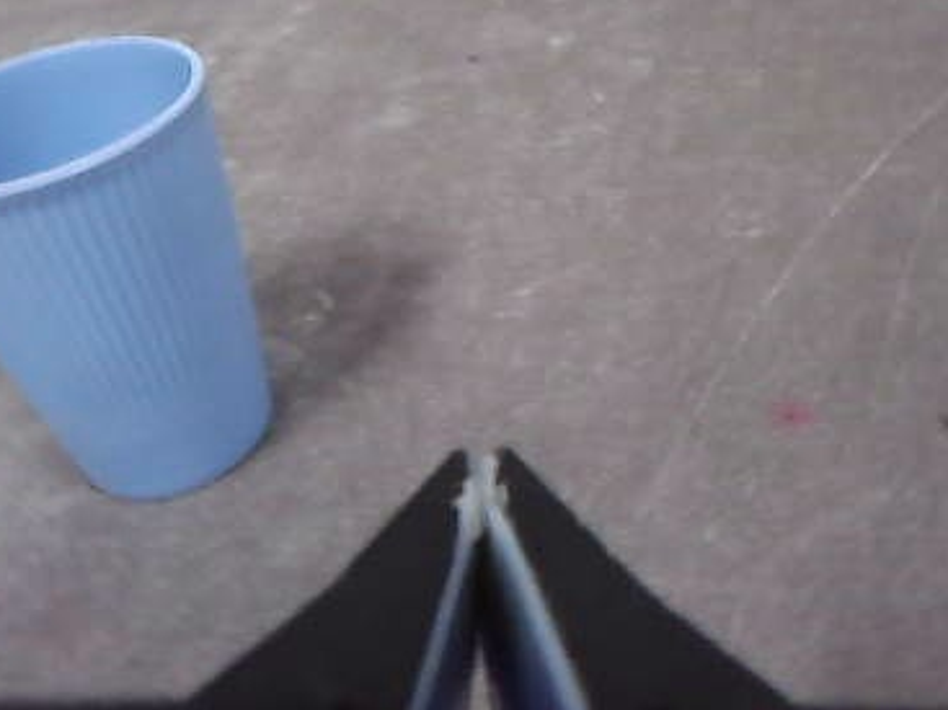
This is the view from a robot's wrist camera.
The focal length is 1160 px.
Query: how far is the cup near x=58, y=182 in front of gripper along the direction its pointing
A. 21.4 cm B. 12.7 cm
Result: B
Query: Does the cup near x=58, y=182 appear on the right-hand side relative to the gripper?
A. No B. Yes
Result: A
